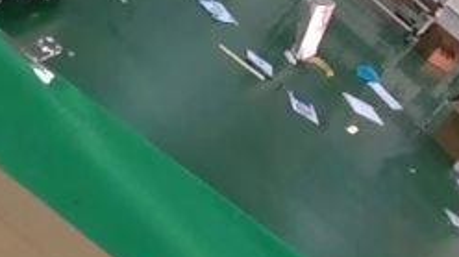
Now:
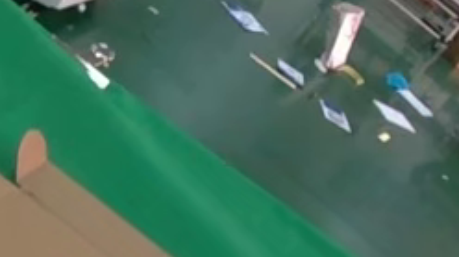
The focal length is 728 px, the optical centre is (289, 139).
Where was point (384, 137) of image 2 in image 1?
[352, 130]
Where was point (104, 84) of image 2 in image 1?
[48, 79]
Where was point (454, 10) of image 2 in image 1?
[426, 3]
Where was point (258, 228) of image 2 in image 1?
[200, 224]
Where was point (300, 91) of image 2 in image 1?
[269, 82]
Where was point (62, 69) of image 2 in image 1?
[6, 63]
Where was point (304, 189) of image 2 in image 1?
[270, 181]
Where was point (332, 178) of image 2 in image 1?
[298, 170]
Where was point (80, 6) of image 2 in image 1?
out of view
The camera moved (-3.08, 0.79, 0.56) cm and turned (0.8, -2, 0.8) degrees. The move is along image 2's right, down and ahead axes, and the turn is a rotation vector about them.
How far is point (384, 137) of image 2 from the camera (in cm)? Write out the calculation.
Match in image 1: (352, 130)
Lens distortion: small
Without the rotation = (352, 130) rotated by (-0.8, 2, -0.8) degrees = (378, 139)
Shift in x = 378 − 384 = -6 px, too small to triangulate
Depth ≈ 373.9 cm
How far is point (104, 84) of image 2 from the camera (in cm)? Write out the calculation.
Match in image 1: (48, 79)
Lens distortion: small
Without the rotation = (48, 79) rotated by (-0.8, 2, -0.8) degrees = (75, 93)
Shift in x = 75 − 104 = -29 px
Pixels from centre = 75 − 289 = -214 px
Depth = (focal length × move right − pixels from centre × move ahead) / shift = (728 × (-3.08) − (-214) × 0.56) / (-29) = (-2242.24 − (-119.84)) / (-29) = -2122.4 / (-29) = 73.2 cm
